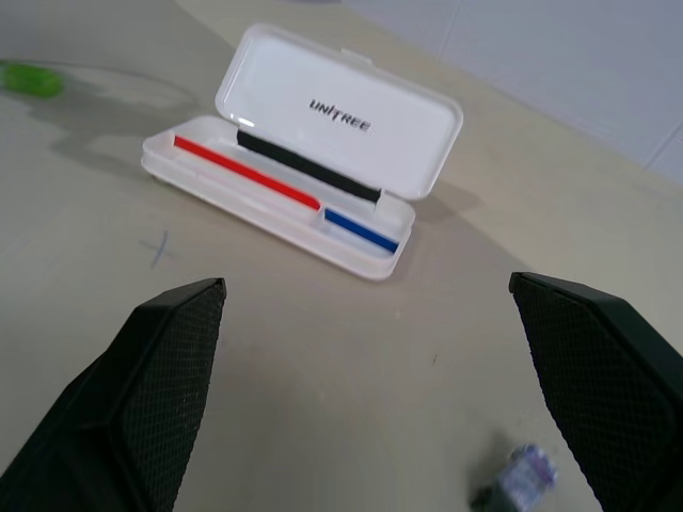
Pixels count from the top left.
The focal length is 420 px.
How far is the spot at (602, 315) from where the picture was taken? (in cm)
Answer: roughly 7.0 centimeters
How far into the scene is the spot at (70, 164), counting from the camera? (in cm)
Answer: roughly 30.4 centimeters
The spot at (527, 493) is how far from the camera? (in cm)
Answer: roughly 18.3 centimeters
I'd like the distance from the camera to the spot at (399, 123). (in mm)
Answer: roughly 331 millimeters
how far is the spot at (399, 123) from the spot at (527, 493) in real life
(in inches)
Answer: roughly 10.2 inches
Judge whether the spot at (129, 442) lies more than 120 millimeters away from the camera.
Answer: no
